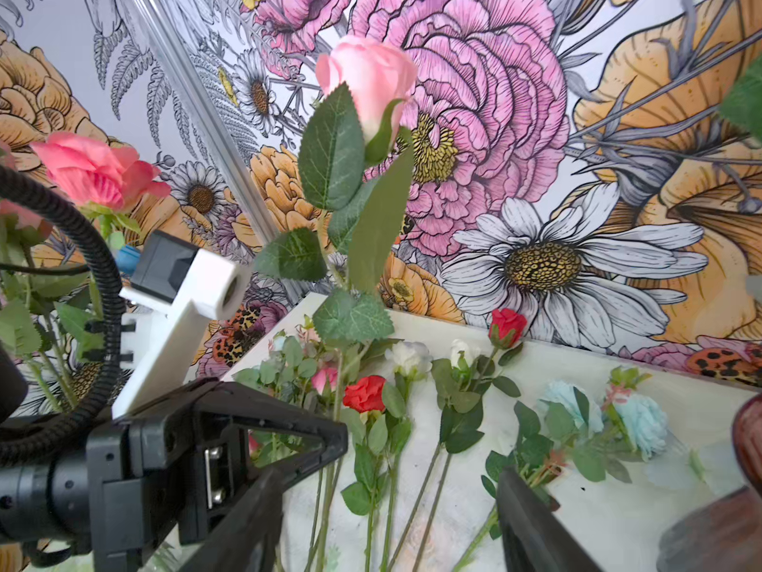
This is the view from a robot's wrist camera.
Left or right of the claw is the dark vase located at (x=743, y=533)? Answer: That's right.
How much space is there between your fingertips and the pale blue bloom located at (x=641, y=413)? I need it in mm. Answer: That's about 380 mm.
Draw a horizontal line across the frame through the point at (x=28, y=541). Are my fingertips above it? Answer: Yes.
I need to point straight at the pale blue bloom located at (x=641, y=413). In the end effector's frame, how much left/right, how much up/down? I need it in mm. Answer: It's 275 mm right and 171 mm down.
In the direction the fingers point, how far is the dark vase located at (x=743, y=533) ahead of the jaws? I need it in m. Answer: I'd say 0.056 m.
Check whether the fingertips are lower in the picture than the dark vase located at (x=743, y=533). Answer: No.
